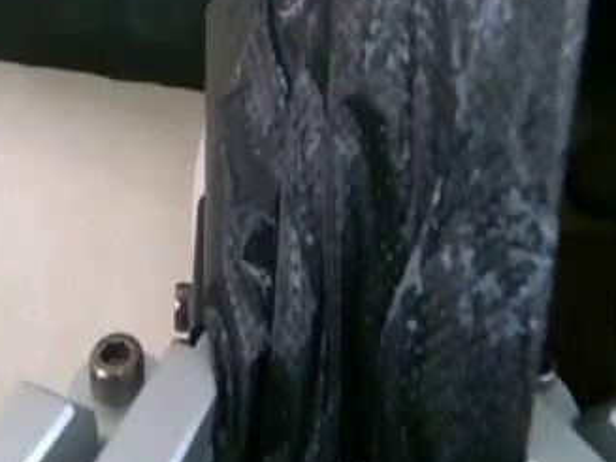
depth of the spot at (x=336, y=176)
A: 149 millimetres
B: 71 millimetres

B

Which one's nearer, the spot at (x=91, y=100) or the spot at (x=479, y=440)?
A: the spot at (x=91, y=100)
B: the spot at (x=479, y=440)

B

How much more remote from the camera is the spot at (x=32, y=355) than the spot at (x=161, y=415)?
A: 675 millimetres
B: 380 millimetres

B

